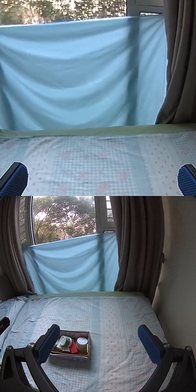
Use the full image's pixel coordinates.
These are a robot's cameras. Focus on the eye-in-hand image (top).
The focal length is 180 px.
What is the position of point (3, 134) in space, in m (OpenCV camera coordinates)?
(-0.586, 0.209, 0.979)

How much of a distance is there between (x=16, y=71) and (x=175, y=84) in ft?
3.174

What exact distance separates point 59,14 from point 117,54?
1.423 feet

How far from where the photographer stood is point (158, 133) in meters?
0.918

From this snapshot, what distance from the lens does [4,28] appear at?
958 mm

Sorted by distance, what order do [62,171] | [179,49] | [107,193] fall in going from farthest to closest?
[179,49], [62,171], [107,193]

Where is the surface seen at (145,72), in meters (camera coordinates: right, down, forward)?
(0.297, -0.161, 1.092)

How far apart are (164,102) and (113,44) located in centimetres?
45.2

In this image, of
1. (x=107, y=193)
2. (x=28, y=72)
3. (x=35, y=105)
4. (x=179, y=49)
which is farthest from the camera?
(x=35, y=105)

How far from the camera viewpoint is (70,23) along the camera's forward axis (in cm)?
97.4

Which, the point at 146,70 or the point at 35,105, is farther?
the point at 35,105

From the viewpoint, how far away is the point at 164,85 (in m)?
1.124

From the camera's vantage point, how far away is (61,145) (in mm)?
878

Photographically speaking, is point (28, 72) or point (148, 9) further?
point (28, 72)

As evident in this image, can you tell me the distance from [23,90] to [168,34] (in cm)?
95.3

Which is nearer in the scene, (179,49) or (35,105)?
(179,49)

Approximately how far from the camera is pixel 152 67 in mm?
1077

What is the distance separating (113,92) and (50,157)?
56.8cm

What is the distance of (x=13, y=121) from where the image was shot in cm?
123.3

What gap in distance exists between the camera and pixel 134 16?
37.91 inches

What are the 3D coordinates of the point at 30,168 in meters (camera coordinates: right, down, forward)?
(-0.314, 0.318, 0.740)

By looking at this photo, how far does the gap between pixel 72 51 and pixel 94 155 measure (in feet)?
1.987

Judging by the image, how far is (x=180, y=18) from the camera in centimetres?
75.6
